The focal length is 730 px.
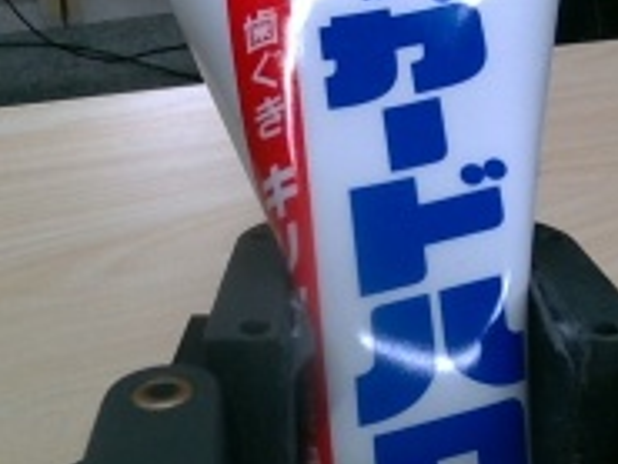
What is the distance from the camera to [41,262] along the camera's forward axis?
0.302 metres

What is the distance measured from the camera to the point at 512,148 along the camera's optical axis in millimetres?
84

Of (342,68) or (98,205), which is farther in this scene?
(98,205)

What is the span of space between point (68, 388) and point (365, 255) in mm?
214

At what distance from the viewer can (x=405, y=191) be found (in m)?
0.083

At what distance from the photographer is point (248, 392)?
7.7cm

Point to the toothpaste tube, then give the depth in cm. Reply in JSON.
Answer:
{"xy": [409, 265], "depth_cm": 8.3}

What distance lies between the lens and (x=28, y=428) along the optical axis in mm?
255

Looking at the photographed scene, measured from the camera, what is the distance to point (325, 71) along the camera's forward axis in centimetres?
8.1

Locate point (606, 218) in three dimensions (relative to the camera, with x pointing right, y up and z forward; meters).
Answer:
(0.157, 0.007, 0.378)

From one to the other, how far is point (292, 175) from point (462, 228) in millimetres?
21

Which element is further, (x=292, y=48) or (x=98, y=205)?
(x=98, y=205)

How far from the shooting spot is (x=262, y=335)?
7.7cm

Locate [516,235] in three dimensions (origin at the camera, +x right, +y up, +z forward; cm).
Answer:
(2.5, 0.0, 8.5)

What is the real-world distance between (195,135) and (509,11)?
0.972 feet

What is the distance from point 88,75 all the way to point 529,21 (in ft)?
4.680

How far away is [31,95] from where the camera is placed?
1338mm

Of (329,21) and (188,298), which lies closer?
(329,21)
